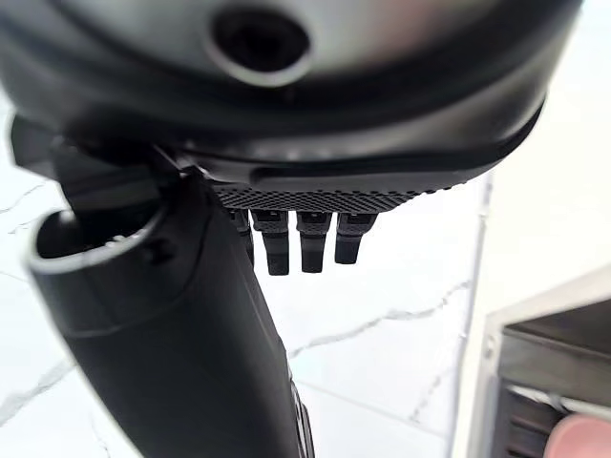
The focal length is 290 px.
The spot at 351,15 vs the spot at 352,180, which is nearer the lens?
the spot at 351,15

how far is the spot at 452,150 from the spot at 352,180 in real life
Measure in centimetres.
2.2 cm

The spot at 282,363 closer than 5 cm to the lens? Reply YES or NO.
NO

Any idea how far the spot at 179,342 is from the spot at 351,15? Measure in centimetres.
5.9 cm

For this image, determine the depth of the spot at 151,18. Measure in centimetres.
3.7 cm

Give the 3D distance separating the spot at 151,18 and the spot at 279,408. Measure in centimetres.
8.4 cm

